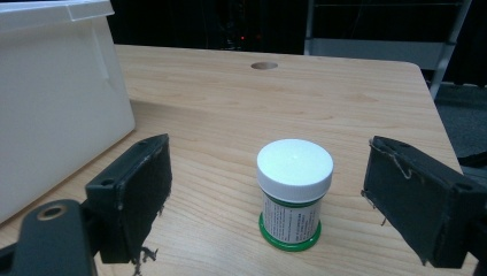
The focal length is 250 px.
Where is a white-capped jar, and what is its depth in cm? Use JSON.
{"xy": [294, 163], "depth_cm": 13.1}
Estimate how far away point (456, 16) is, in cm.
120.6
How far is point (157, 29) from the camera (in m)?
2.019
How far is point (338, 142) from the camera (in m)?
0.241
